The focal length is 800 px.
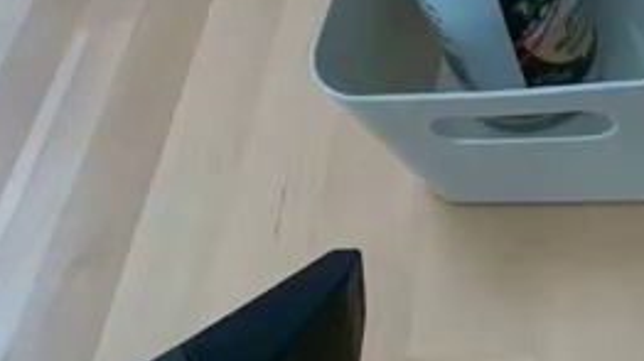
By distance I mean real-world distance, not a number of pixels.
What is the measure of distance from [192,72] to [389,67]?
0.494 feet

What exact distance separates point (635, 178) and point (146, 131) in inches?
9.93

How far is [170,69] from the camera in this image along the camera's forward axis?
436 millimetres

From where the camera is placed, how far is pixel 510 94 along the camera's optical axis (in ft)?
0.740

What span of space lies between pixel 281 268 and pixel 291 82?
100 millimetres

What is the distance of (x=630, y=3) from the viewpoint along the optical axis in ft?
1.039

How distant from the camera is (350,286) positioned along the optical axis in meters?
0.098

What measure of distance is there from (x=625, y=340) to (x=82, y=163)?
286 mm

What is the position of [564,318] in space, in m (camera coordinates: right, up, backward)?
(0.083, -0.048, -0.266)

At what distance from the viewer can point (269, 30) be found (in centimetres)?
41.7

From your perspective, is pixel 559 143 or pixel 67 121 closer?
pixel 559 143

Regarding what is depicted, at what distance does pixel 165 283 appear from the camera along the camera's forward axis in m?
0.359

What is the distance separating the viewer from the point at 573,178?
0.866 ft

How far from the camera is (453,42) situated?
0.901 ft

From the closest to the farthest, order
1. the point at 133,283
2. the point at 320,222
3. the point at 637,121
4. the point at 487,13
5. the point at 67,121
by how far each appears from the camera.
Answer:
the point at 637,121 → the point at 487,13 → the point at 320,222 → the point at 133,283 → the point at 67,121

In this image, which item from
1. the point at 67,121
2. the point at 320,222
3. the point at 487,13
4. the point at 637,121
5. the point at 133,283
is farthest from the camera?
the point at 67,121

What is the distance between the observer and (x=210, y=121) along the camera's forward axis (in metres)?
0.401

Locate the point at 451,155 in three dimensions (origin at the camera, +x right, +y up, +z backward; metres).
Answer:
(0.044, 0.008, -0.268)

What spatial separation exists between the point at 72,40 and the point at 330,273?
42.8 centimetres

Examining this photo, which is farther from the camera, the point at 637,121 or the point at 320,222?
the point at 320,222

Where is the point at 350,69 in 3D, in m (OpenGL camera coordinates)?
(0.011, 0.039, -0.281)

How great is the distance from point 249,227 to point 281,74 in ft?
0.272

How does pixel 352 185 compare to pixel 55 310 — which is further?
pixel 55 310
